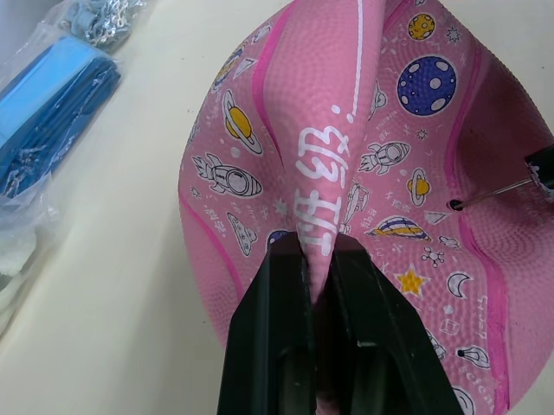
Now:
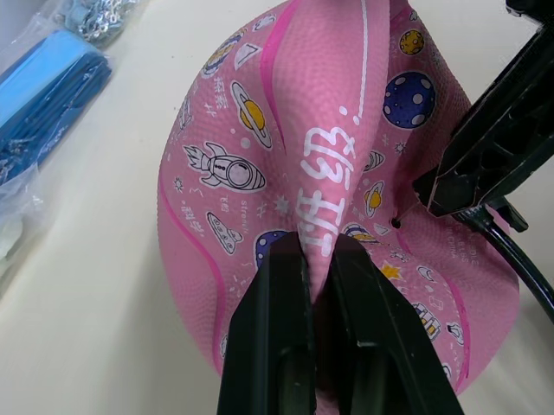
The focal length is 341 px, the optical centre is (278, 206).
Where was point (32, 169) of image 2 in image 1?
[45, 179]
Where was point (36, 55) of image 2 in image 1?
[44, 63]
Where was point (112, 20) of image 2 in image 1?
[119, 24]
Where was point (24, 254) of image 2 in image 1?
[40, 267]
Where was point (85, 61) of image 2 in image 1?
[94, 67]
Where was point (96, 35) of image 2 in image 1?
[103, 40]
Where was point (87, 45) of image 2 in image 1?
[95, 50]
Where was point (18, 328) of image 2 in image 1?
[37, 344]
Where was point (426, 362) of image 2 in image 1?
on the gripper
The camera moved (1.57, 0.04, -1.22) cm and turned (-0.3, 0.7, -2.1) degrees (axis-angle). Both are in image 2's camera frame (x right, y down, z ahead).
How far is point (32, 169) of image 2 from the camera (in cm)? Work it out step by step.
Match in image 1: (45, 179)
Lens distortion: small
With the camera's turn undone = (45, 179) rotated by (0.3, -0.7, 2.1) degrees = (40, 168)
Disparity in x = 40 - 32 = 8 px, too small to triangulate
Depth ≈ 35.6 cm
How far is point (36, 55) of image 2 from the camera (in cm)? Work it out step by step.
Match in image 1: (44, 63)
Lens distortion: small
With the camera's turn undone = (44, 63) rotated by (0.3, -0.7, 2.1) degrees = (43, 51)
Disparity in x = 43 - 36 = 7 px, too small to triangulate
Depth ≈ 37.2 cm
